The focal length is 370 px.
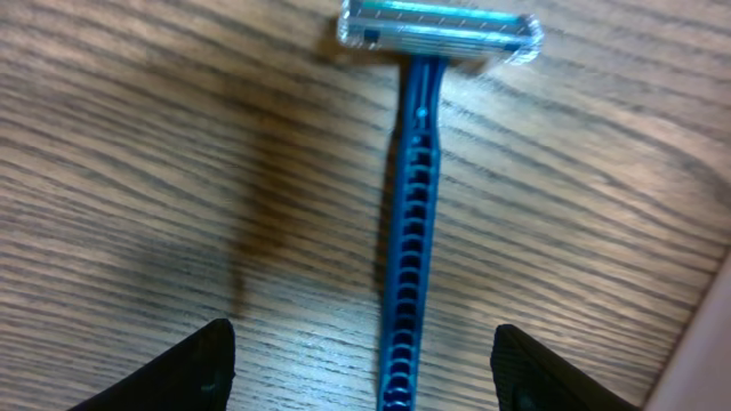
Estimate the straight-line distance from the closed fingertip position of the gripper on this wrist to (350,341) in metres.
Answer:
0.018

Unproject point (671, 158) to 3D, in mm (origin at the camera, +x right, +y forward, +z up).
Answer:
(89, 107, 14)

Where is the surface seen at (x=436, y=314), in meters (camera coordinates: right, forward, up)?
(0.021, 0.112, -0.032)

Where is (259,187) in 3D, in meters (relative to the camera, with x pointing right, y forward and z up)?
(-0.029, 0.100, 0.005)

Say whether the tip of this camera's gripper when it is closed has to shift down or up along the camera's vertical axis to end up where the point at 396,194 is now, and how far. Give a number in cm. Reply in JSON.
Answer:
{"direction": "up", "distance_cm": 3.7}

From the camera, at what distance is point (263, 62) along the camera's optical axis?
95 mm

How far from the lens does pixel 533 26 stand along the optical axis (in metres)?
0.085

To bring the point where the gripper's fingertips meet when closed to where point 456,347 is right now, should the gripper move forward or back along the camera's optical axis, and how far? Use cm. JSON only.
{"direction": "forward", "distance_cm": 1.9}

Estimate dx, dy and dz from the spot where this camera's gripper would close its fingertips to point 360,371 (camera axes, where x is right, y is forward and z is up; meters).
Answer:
(-0.001, 0.018, -0.017)

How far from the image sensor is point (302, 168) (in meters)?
0.100

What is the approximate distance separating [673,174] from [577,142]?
32 millimetres

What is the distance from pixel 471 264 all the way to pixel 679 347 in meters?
0.077

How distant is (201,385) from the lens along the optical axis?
0.078m

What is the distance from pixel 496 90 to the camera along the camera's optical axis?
10.0cm

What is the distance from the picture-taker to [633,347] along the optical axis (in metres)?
0.119

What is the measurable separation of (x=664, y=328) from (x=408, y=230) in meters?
0.093

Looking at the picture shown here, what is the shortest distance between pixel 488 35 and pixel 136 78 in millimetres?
87

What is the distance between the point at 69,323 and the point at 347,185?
8.8 centimetres

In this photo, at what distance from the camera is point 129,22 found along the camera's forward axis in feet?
0.297

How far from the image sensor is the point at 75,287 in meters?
0.102

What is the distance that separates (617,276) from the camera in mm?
114

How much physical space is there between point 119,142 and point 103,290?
1.65 inches
